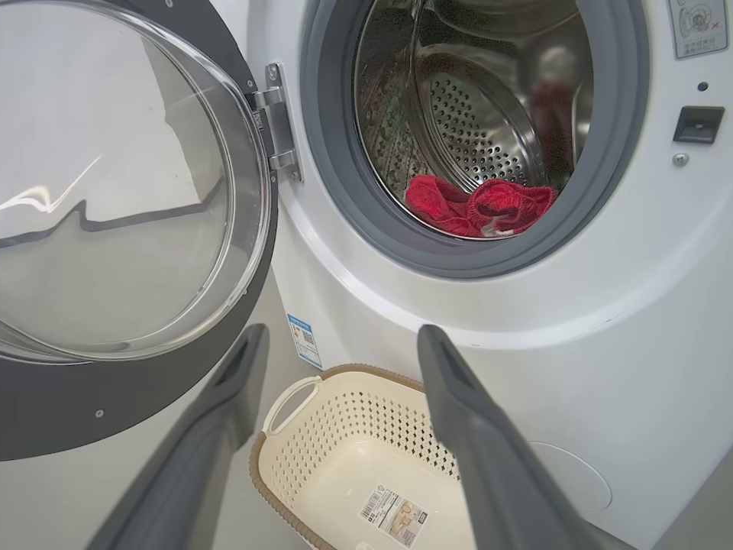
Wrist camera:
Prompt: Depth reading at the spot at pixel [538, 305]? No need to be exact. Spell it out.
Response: thirty-five centimetres

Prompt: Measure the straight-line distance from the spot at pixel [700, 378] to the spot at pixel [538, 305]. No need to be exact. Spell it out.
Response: twelve centimetres

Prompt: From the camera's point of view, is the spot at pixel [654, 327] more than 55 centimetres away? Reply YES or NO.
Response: NO

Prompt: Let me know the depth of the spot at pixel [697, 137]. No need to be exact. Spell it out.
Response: twenty-three centimetres

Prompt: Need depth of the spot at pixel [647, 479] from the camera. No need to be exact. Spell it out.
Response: thirty-four centimetres

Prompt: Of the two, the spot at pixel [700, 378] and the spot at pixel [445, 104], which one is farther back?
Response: the spot at pixel [445, 104]

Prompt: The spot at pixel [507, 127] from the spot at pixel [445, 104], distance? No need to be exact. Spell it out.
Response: eleven centimetres

